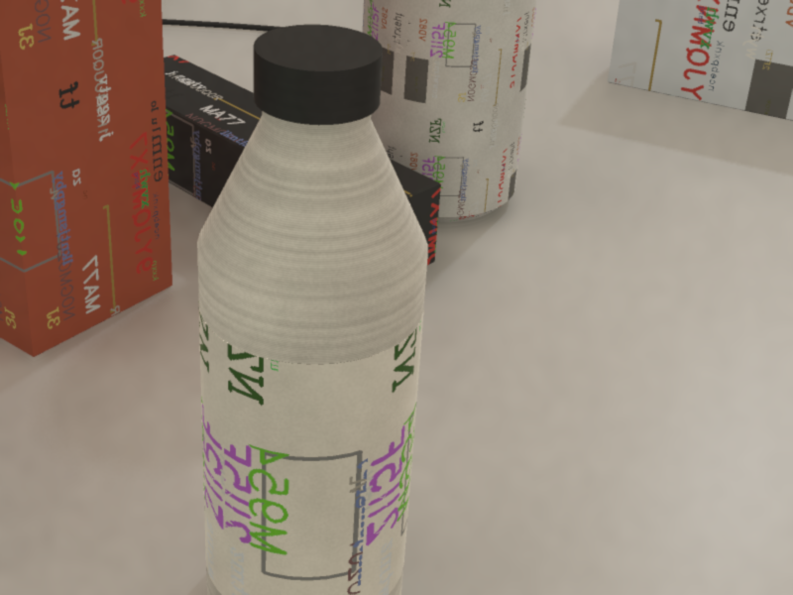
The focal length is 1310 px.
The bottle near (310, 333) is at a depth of 31cm.
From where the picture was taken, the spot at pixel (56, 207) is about 47cm away.
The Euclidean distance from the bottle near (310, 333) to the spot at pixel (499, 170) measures 29cm.
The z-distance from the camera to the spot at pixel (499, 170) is 59cm.
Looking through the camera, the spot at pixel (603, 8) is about 87cm away.
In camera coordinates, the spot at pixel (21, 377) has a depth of 48cm.
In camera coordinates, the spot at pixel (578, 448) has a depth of 46cm.
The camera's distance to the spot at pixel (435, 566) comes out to 41cm.
